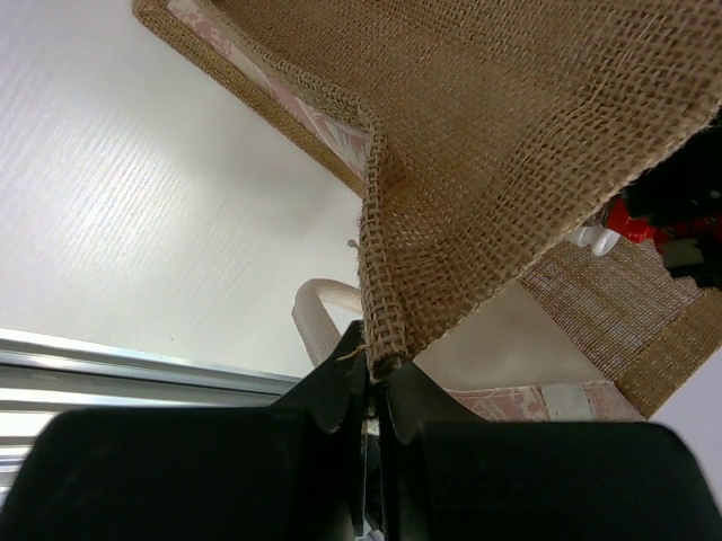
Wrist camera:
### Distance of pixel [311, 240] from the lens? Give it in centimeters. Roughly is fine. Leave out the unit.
37

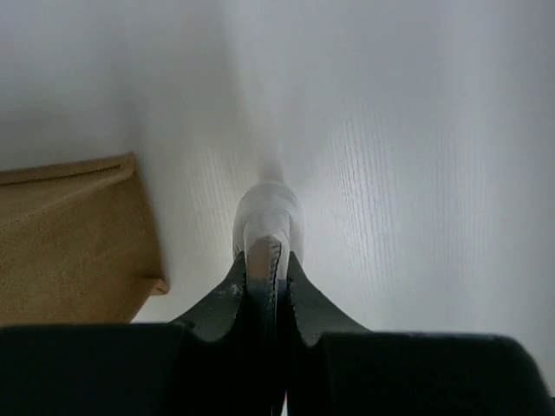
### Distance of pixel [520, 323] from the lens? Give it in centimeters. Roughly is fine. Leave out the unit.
35

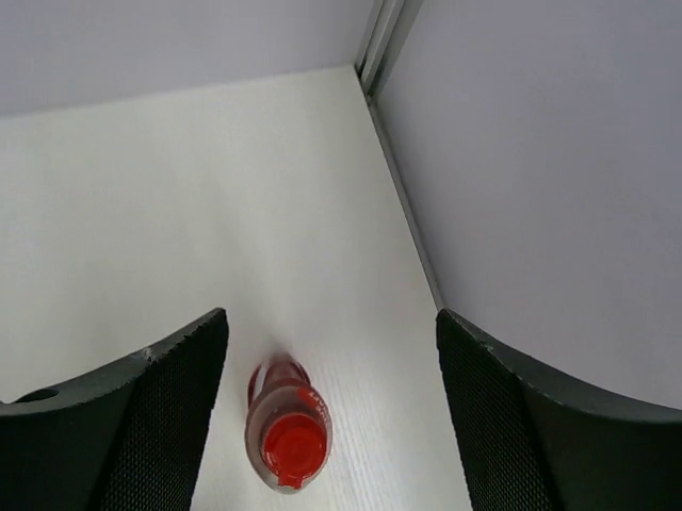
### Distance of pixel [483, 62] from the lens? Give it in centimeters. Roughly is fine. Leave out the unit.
31

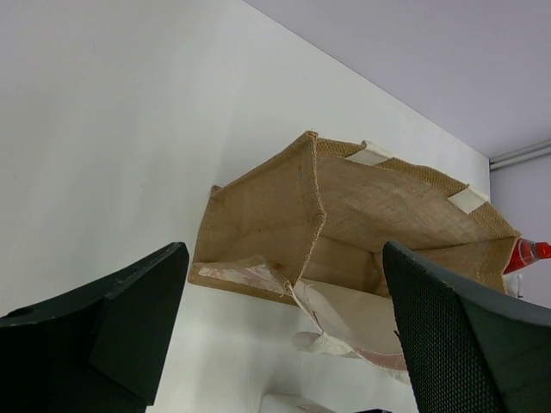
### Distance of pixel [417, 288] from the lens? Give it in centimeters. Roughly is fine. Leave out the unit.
11

